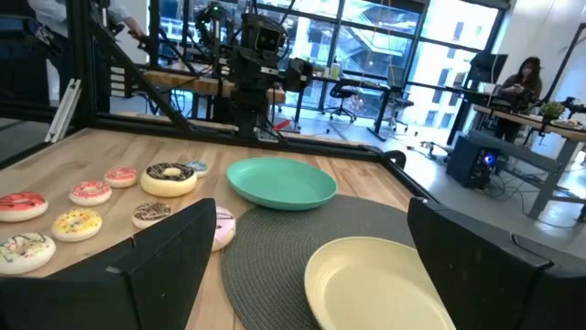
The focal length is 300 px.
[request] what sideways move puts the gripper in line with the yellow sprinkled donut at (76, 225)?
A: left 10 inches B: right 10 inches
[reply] A
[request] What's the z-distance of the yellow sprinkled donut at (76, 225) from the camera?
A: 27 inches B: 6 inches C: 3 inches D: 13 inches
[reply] D
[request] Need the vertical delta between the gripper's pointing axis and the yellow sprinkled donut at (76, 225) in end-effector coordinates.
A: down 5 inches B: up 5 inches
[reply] A
